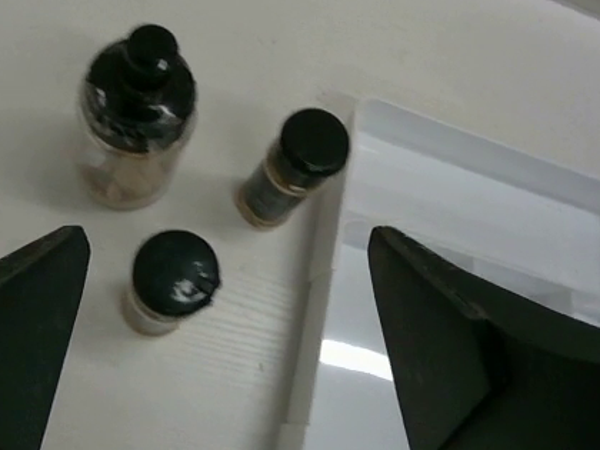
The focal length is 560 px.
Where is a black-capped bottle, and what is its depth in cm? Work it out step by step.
Pixel: (137, 95)
Edges: (80, 117), (195, 117)
Apparent size = 195 - 80 = 115 px
True size ~ 5.8 cm
Distance = focal length * true size / apparent size = 560 * 5.8 / 115 = 28.2 cm
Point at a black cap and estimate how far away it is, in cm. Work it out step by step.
Pixel: (313, 135)
Edges: (280, 142), (349, 142)
Apparent size = 349 - 280 = 69 px
True size ~ 3.9 cm
Distance = focal length * true size / apparent size = 560 * 3.9 / 69 = 31.7 cm
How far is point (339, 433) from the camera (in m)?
0.344
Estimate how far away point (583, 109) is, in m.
0.515
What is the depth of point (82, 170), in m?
0.344
